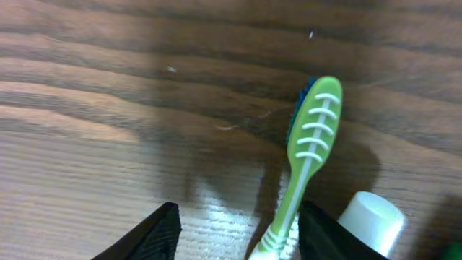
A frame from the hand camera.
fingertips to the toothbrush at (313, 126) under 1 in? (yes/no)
no
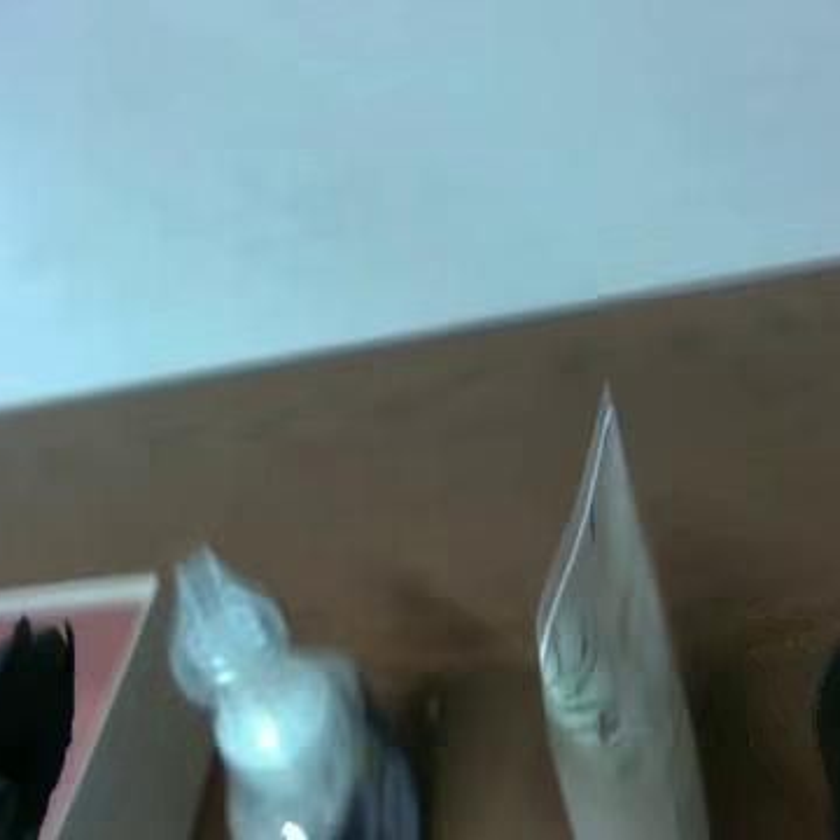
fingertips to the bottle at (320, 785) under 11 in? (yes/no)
yes
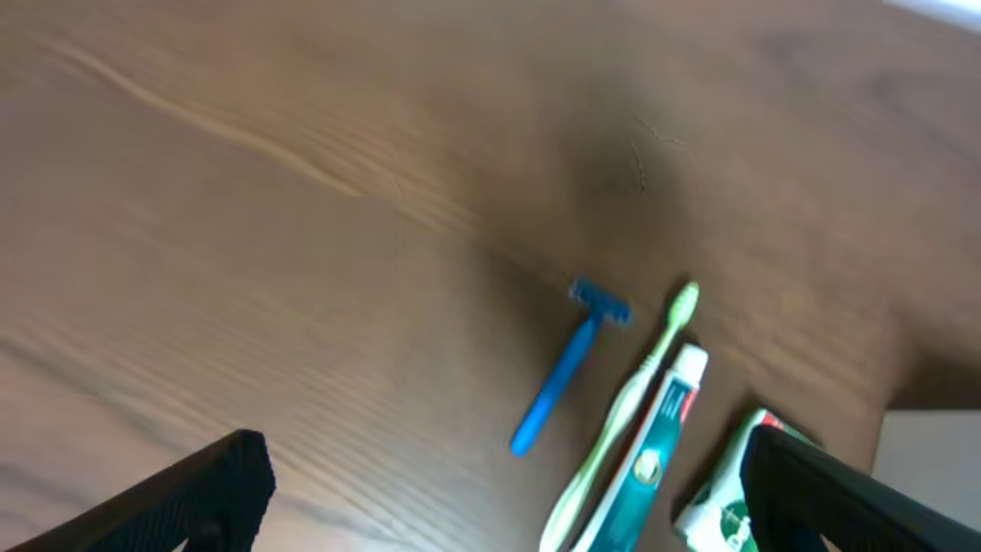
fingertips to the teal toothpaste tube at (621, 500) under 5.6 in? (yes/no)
no
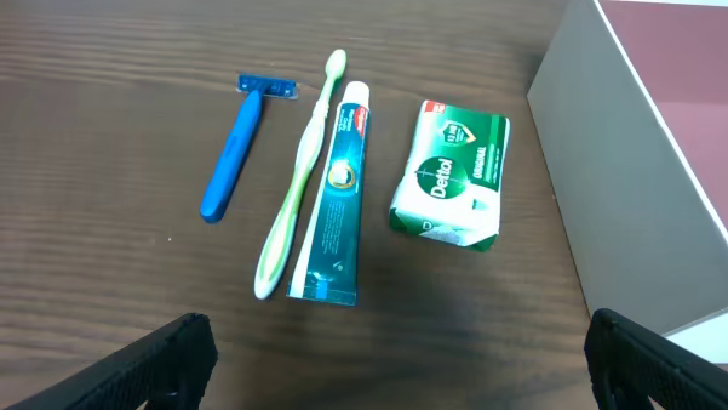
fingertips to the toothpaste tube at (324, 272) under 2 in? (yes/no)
no
